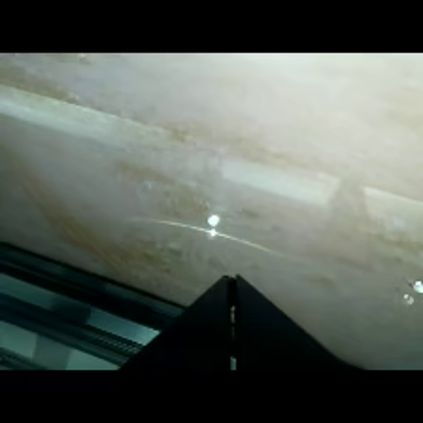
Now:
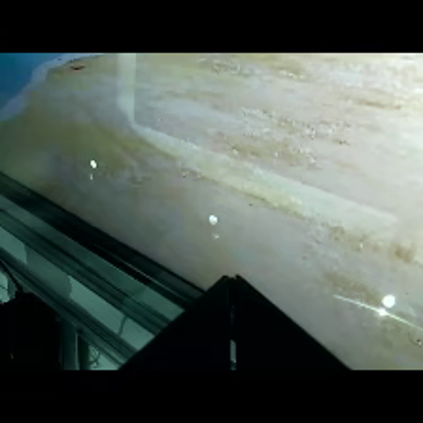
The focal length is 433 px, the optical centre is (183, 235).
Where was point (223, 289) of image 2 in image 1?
on the gripper
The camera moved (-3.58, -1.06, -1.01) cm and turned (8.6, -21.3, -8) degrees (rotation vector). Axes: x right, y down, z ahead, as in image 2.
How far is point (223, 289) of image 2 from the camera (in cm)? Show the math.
Match in image 1: it moves with the camera, so can't triangulate
Estimated depth: about 15.0 cm
